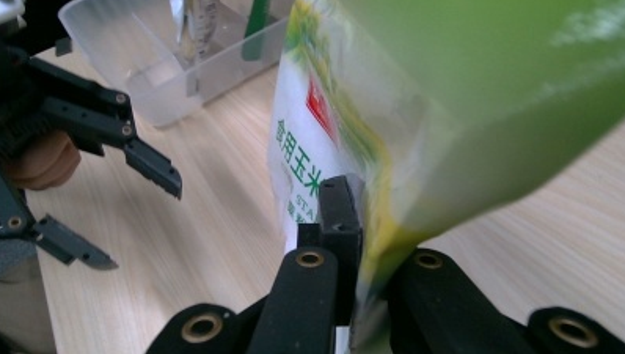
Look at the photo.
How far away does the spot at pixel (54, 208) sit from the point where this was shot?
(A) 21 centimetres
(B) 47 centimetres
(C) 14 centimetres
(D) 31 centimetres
(D)
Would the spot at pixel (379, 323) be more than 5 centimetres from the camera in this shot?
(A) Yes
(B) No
(A)
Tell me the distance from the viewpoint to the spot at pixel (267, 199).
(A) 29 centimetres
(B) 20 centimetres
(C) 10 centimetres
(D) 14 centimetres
(A)
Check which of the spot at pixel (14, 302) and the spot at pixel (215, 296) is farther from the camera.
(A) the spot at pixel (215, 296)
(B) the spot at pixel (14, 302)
(B)
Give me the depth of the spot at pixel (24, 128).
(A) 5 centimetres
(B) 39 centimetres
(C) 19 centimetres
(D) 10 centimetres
(C)
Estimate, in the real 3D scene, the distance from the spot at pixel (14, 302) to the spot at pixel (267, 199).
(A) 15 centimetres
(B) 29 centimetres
(B)
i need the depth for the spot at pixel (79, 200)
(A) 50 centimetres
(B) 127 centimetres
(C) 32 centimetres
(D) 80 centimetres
(C)
